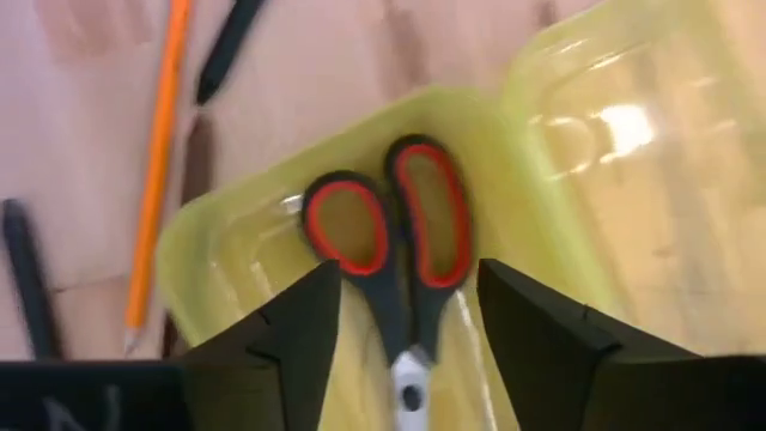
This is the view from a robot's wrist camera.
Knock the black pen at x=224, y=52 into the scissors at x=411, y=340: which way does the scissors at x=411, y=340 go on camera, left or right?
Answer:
Right
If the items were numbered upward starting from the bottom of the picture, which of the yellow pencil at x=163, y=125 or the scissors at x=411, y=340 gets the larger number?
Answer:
The yellow pencil
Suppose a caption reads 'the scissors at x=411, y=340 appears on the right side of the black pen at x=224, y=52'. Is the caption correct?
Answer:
Yes
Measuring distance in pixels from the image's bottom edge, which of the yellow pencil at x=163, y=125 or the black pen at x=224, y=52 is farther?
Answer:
The black pen
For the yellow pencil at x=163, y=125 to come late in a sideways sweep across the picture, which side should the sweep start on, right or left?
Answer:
Right
